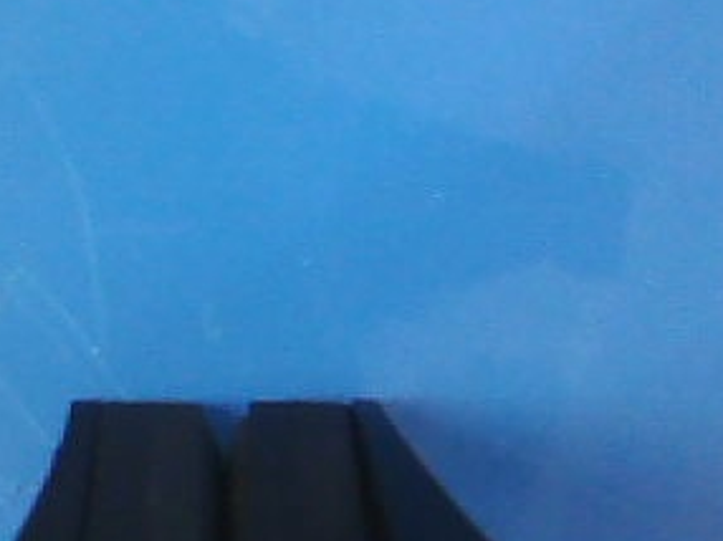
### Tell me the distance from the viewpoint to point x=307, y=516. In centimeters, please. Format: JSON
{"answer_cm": 9.6}

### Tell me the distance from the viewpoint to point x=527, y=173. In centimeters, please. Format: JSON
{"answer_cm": 11.6}

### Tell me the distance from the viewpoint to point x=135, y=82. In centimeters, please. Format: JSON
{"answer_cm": 11.0}

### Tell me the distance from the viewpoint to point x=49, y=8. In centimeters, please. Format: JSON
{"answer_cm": 10.8}

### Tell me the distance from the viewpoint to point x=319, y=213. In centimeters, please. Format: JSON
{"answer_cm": 11.5}

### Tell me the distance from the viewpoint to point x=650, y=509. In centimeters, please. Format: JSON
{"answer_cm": 12.4}

